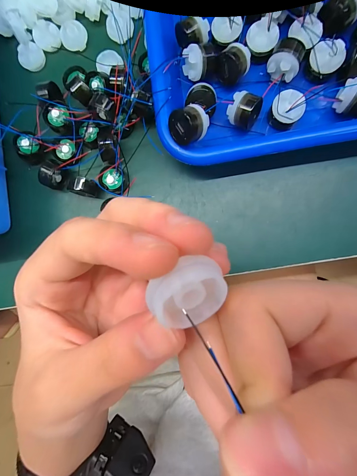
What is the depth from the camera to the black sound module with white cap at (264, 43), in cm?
17.4
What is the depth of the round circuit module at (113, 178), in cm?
19.2
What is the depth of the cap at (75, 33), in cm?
20.2
